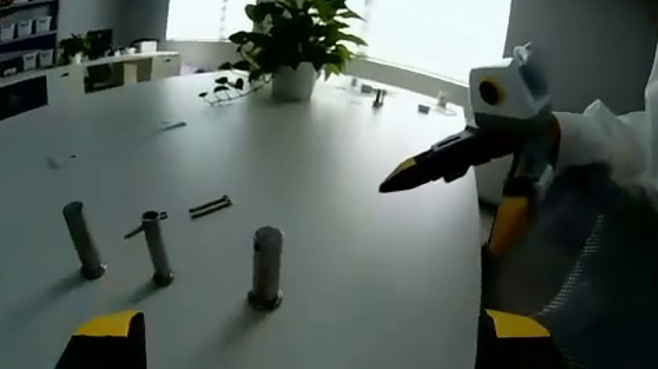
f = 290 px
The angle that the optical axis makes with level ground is 26°.
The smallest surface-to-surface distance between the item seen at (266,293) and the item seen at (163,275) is 6.4 centimetres.
